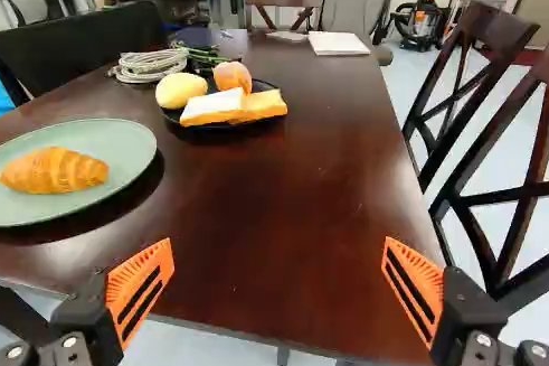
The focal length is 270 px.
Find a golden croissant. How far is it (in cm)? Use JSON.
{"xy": [55, 169], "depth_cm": 32.7}
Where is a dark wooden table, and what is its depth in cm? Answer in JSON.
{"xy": [255, 200], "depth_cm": 33.8}
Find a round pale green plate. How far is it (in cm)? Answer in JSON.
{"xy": [134, 137], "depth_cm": 42.5}
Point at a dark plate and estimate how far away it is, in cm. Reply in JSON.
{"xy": [205, 130], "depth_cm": 47.0}
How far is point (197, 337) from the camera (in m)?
0.879
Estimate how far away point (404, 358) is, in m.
0.204
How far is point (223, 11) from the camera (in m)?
3.497
